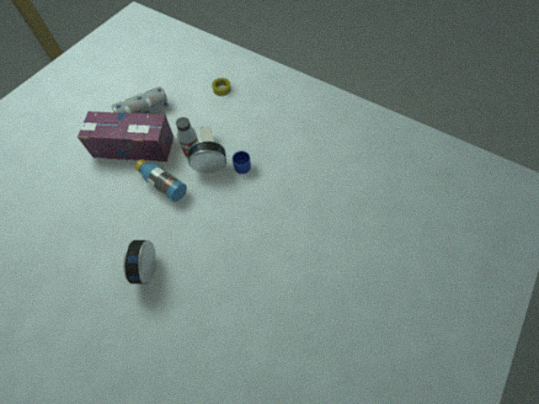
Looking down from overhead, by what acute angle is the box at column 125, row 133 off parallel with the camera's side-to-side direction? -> 4°
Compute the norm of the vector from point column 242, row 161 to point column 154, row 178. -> 8 inches
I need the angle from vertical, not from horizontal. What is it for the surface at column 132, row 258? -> 78°
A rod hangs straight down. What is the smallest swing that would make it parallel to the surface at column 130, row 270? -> 48°
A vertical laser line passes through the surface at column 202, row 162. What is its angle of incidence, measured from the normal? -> 90°
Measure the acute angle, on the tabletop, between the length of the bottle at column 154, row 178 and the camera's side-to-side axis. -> 37°
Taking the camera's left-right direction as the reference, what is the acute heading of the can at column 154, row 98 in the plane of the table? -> 30°
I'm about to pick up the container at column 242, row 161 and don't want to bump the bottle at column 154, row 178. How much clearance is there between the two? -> 5 inches
